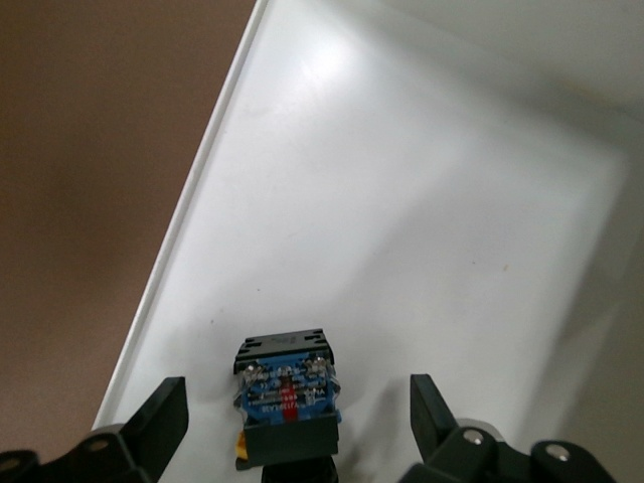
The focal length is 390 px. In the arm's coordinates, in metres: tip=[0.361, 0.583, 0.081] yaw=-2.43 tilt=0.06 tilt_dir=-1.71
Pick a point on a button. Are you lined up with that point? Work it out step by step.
Button: pixel (287, 397)
Spot straight below the gripper: (298, 384)
Offset right in the image ~ -0.003 m
Offset up in the image ~ 0.008 m (as if seen from straight overhead; perspective puts the point's pixel below the landing spot)
Image right, in the arm's axes = (cos(yaw), sin(yaw)) = (cos(-2.43), sin(-2.43)) = (-0.757, -0.653)
Image up, in the arm's axes = (-sin(yaw), cos(yaw)) = (0.653, -0.757)
Move = offset right * image right + offset up * image up = -0.003 * (-0.757, -0.653) + 0.008 * (0.653, -0.757) = (0.007, -0.004) m
Goal = tip + move = (0.361, 0.583) + (0.007, -0.004) = (0.368, 0.579) m
Length of the move = sqrt(0.007**2 + (-0.004)**2) = 0.008 m
Lined up (within 0.02 m)? 0.008 < 0.02, so yes
